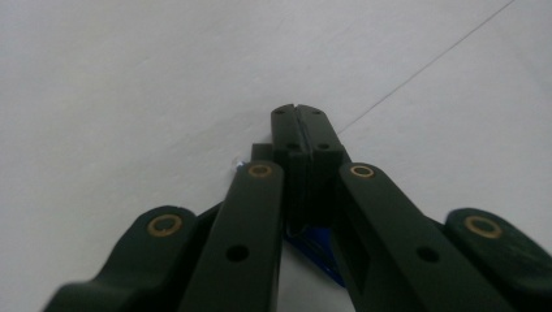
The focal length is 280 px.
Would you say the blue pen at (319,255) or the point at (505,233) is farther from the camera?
the blue pen at (319,255)
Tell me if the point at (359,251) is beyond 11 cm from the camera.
nope
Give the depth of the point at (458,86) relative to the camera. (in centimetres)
around 11.8 cm
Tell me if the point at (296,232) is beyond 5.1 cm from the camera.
yep
